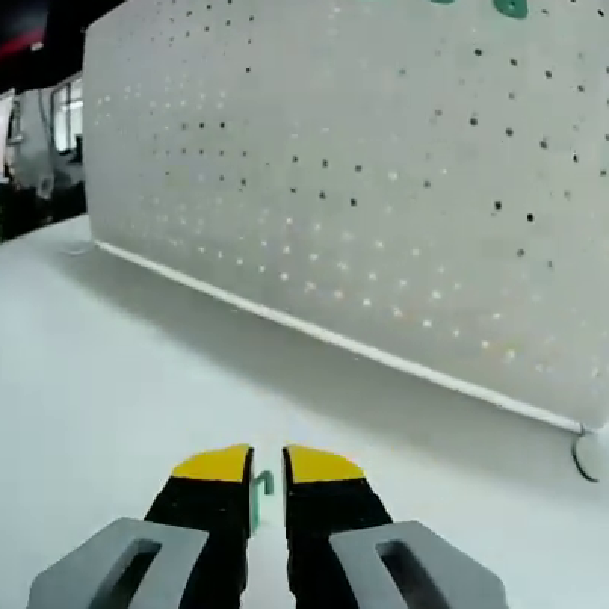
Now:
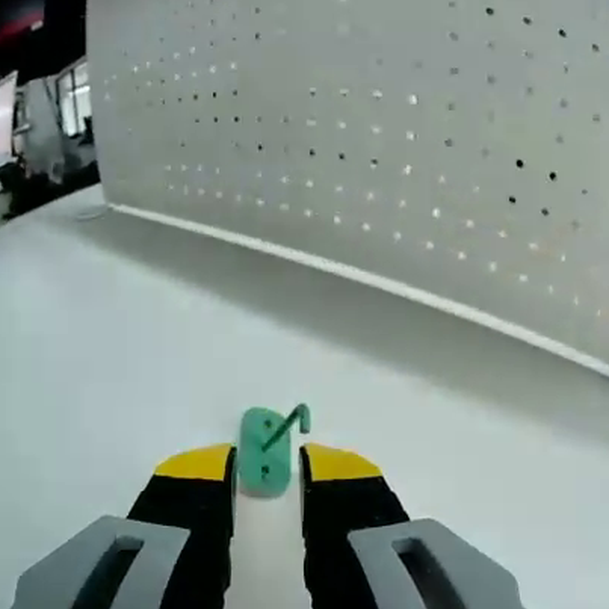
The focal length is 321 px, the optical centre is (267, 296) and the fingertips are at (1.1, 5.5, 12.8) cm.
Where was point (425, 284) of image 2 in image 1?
[395, 348]
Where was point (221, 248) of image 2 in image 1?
[201, 301]
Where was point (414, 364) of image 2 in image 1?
[377, 426]
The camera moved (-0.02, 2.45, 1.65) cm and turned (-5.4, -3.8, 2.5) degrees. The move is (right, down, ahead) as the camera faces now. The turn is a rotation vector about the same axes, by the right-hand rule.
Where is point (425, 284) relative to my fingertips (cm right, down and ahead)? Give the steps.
In image 1: (395, 348)
Lens distortion: too large to triangulate
Depth by eye ≈ 23.0 cm
Right of the camera ≈ 12.4 cm
Down from the camera ≈ -0.9 cm
From the fingertips = (right, down, depth) - fingertips = (12.4, -0.9, 23.0) - (1.1, 5.5, 12.8) = (11.3, -6.4, 10.2) cm
Would the fingertips close on that exact spot? no
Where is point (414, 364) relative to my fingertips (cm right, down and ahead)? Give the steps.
In image 1: (377, 426)
Lens distortion: too large to triangulate
Depth by eye ≈ 18.4 cm
Right of the camera ≈ 9.3 cm
Down from the camera ≈ 4.3 cm
From the fingertips = (right, down, depth) - fingertips = (9.3, 4.3, 18.4) - (1.1, 5.5, 12.8) = (8.2, -1.2, 5.6) cm
Would the fingertips close on that exact spot? no
